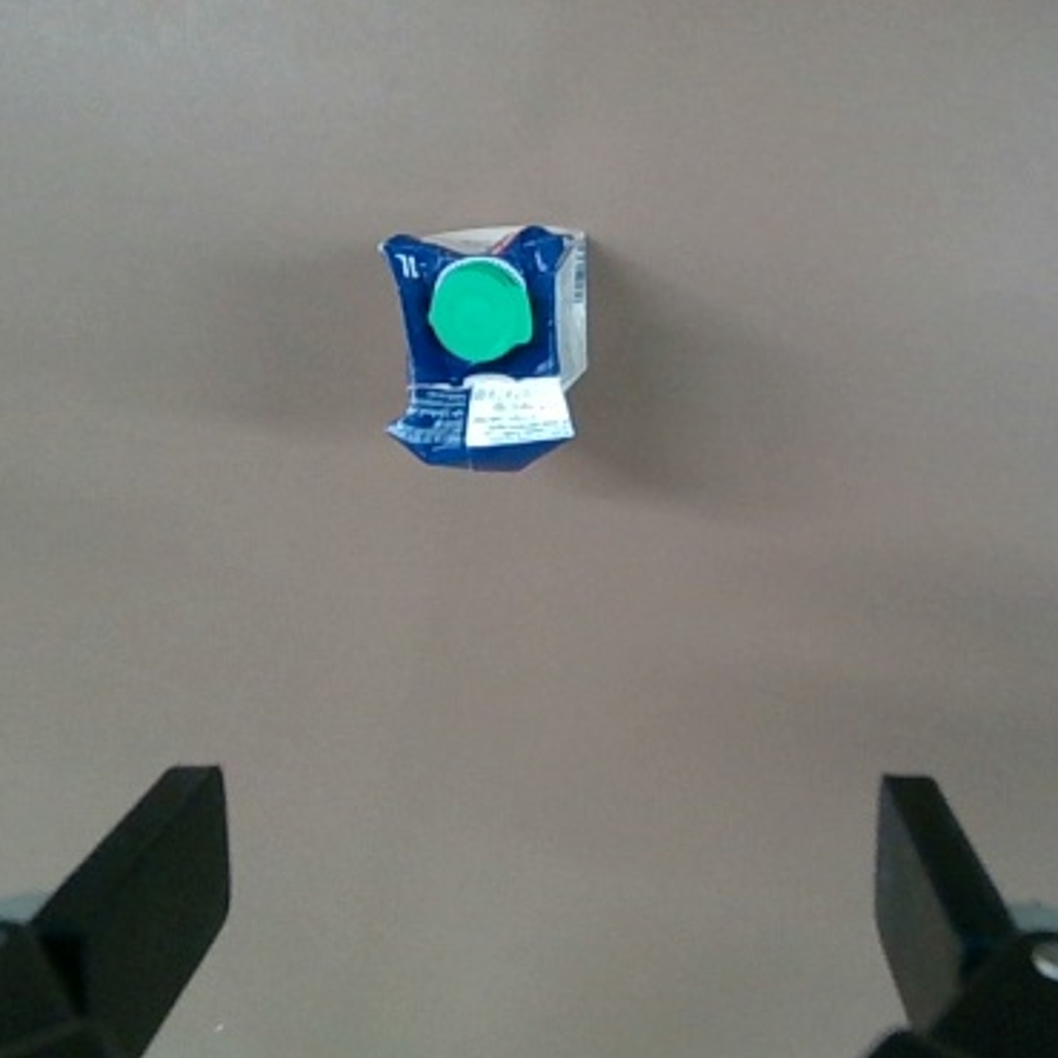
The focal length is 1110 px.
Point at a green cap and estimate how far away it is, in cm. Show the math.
Location: (478, 315)
Edge pixels: (480, 258), (480, 361)
Apparent size = 361 - 258 = 103 px
Physical size: about 3.3 cm
Distance from the camera = focal length * physical size / apparent size = 1110 * 3.3 / 103 = 35.6 cm
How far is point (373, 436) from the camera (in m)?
0.56
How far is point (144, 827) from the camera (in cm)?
13.0
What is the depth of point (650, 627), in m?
0.58
